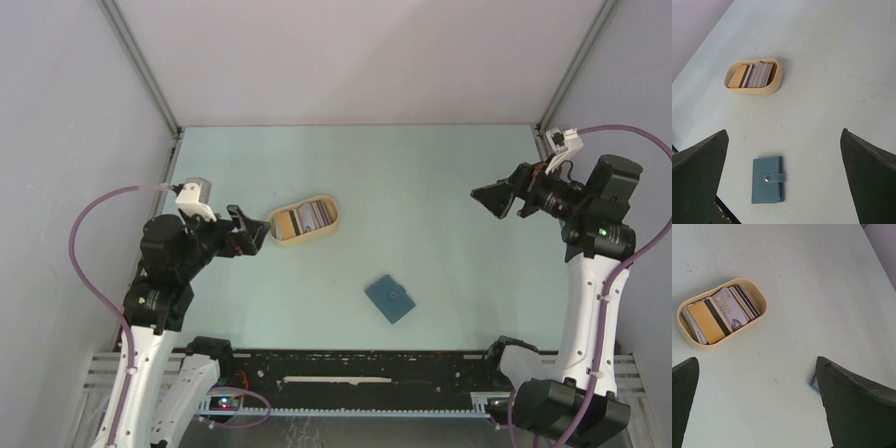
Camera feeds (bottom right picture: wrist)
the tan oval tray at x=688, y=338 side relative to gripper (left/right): left
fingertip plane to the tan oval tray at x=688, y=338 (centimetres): 14.5
